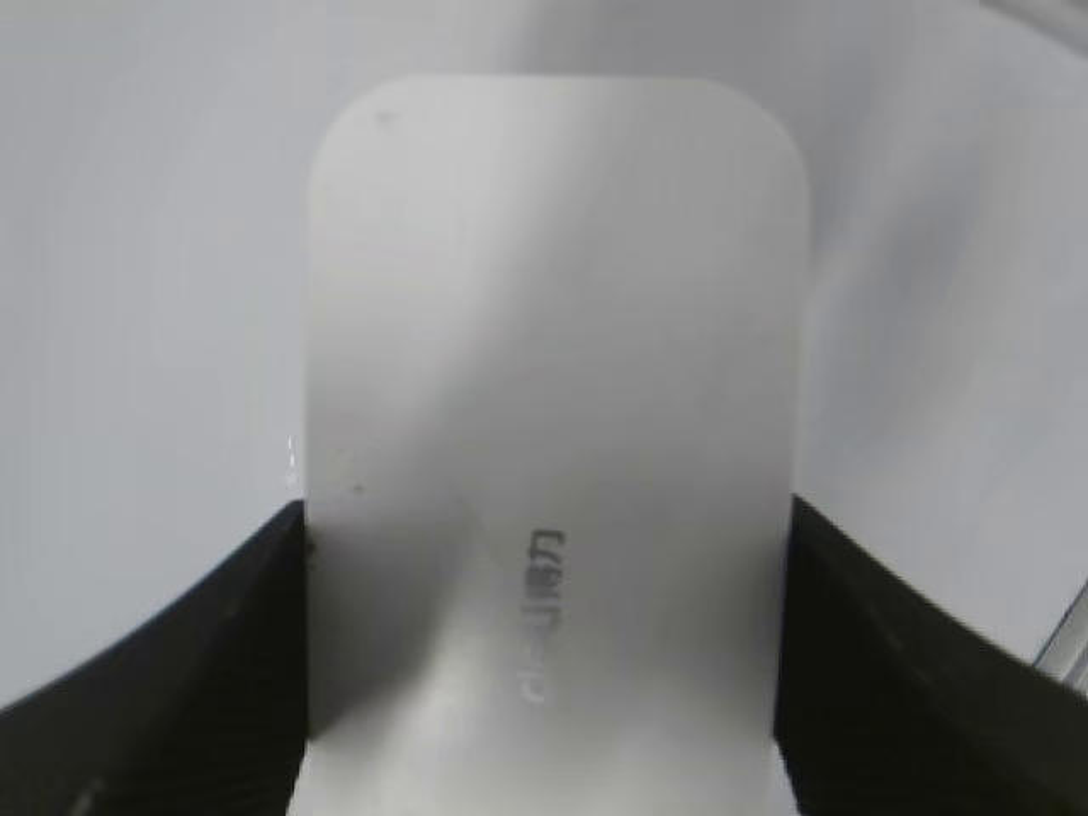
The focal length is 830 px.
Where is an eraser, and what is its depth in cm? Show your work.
Pixel: (555, 442)
Opposite edges: (306, 443), (790, 454)
Size in pixels = √((790 − 306)² + (454 − 443)²) = 484 px
Actual size ≈ 6.2 cm
Depth = focal length × actual size ÷ size in pixels = 830 × 6.2 ÷ 484 = 10.6 cm
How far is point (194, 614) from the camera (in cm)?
8.7
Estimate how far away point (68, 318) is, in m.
0.246
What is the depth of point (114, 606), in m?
0.257
